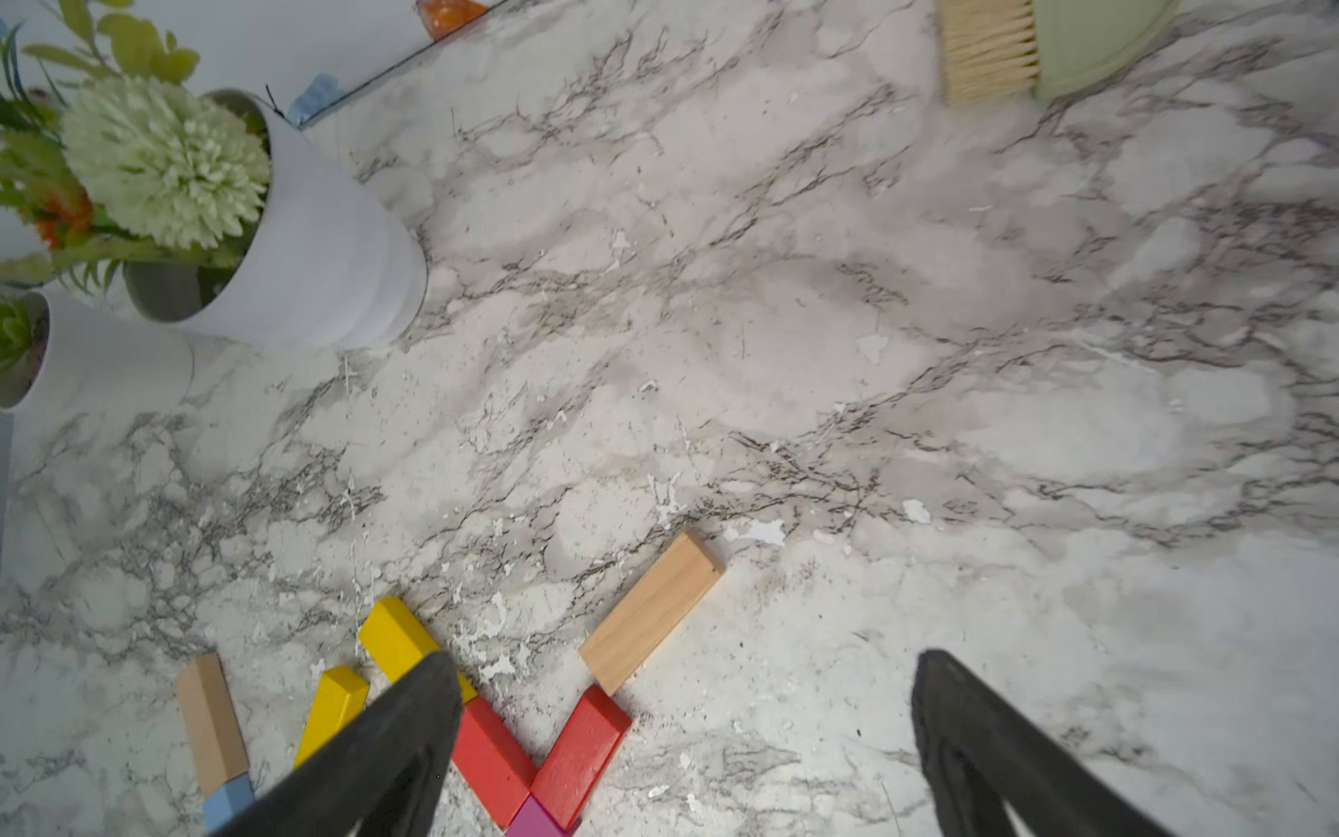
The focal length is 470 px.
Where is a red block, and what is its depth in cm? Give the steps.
Pixel: (579, 759)
Edges: (556, 743), (604, 770)
Apparent size = sqrt((604 - 556)^2 + (770 - 743)^2) = 55 px
Actual size: about 3.0 cm
Depth = focal length * actual size / apparent size = 470 * 3.0 / 55 = 25.6 cm
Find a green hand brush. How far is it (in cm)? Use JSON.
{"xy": [1048, 47], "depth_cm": 22.8}
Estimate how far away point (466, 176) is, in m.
0.35
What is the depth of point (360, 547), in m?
0.34
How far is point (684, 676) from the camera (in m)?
0.26
